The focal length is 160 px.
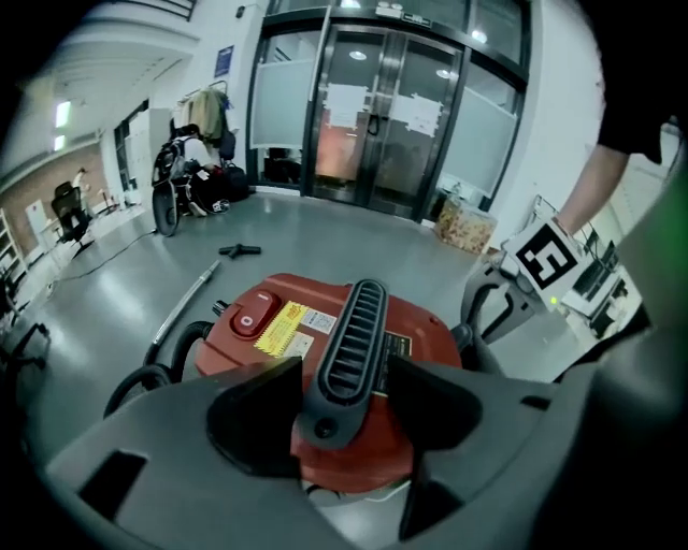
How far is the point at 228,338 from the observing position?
0.12 meters

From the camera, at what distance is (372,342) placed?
10.1cm

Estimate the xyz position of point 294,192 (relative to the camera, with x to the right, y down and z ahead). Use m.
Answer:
(-0.764, -1.191, 2.121)

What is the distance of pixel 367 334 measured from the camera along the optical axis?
4.18 inches

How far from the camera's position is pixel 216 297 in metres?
0.62

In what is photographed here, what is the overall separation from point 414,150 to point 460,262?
56.88 inches

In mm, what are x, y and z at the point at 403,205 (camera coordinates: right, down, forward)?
(770, -959, 2056)

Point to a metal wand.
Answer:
[181, 306]

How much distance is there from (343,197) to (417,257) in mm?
1417

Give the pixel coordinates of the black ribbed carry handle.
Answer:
(350, 345)

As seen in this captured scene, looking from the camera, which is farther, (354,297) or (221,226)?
(221,226)

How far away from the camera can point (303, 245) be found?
1.09 metres

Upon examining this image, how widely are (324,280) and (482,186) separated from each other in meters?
2.38

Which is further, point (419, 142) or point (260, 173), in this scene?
point (260, 173)

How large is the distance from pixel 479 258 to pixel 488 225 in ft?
1.32

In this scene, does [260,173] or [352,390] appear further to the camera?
[260,173]

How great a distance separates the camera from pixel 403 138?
154.4 centimetres

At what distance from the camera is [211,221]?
1178mm

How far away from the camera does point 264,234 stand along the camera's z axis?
44.23 inches
